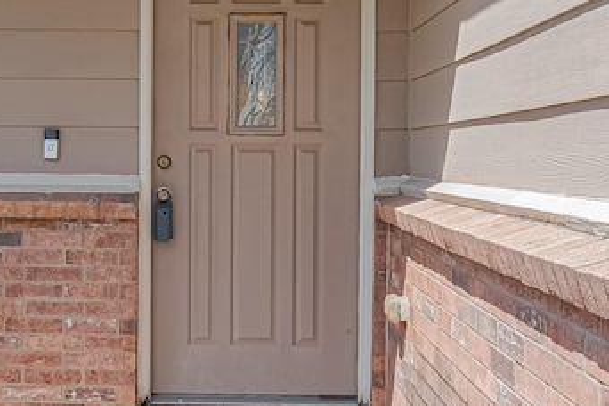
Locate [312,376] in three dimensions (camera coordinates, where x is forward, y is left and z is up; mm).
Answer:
(3768, -33, -737)

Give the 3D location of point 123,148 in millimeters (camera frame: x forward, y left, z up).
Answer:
(3600, 754, 227)

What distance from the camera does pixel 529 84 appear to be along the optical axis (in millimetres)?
2059

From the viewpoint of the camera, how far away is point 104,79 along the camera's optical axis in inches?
141

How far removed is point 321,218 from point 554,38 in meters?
1.93

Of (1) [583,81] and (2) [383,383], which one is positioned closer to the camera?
(1) [583,81]

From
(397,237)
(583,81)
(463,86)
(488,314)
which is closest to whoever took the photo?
(583,81)

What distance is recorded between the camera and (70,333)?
359 cm

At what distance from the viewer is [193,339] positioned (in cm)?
372

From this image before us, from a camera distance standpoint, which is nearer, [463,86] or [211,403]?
[463,86]

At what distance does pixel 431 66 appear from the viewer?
3.16 m

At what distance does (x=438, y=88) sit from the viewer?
3.04 metres

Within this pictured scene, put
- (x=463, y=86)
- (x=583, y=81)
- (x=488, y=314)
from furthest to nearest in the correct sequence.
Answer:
1. (x=463, y=86)
2. (x=488, y=314)
3. (x=583, y=81)

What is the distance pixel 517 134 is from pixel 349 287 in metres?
1.72

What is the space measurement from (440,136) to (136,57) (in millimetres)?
1352

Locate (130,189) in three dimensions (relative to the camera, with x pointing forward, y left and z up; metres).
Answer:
(3.60, 0.72, 0.06)

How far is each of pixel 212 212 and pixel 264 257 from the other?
0.29 metres

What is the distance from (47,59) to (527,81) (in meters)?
2.21

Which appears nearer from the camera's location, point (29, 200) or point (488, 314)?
point (488, 314)

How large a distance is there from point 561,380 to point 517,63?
79cm

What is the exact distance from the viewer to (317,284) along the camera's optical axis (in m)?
3.74

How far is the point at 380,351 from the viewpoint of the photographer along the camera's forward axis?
368 centimetres

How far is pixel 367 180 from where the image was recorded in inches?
144
